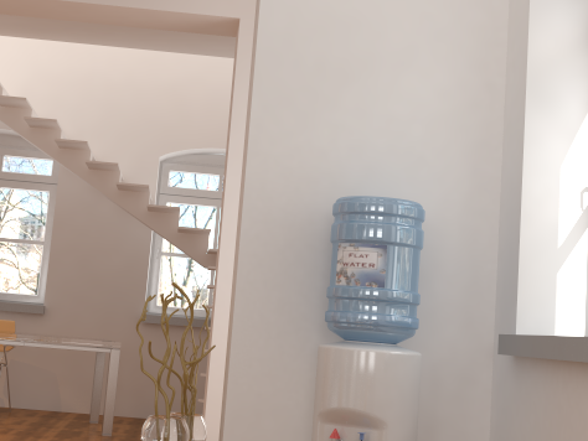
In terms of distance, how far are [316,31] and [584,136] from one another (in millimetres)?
1229

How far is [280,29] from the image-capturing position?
4821 millimetres

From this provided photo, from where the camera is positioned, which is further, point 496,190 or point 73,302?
point 73,302

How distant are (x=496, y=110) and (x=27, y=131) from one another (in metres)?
6.45

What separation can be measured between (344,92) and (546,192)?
97 cm

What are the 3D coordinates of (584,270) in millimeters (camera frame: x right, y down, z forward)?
(1180, 200, 4548)

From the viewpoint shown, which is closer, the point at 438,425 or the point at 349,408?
the point at 349,408

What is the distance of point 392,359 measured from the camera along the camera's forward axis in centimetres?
428

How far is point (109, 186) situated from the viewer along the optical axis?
10380 mm

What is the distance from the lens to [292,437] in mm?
4663

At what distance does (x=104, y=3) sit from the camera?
7225 mm

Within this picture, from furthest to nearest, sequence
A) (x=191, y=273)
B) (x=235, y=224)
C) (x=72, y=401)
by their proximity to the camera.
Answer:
(x=191, y=273) → (x=72, y=401) → (x=235, y=224)

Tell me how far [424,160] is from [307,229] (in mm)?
605

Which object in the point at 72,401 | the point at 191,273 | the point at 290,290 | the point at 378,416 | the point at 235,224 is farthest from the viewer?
the point at 191,273

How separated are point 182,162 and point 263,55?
22.2 feet

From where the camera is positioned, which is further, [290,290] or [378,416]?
[290,290]

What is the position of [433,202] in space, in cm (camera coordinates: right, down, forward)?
(61, -8, 482)

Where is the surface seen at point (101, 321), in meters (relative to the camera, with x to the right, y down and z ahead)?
(-1.91, 1.00, 10.91)

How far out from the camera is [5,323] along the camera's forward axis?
10.3 meters

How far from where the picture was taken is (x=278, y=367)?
4682mm

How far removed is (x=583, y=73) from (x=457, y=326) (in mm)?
1195

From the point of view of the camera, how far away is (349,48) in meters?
4.84

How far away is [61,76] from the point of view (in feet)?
36.4
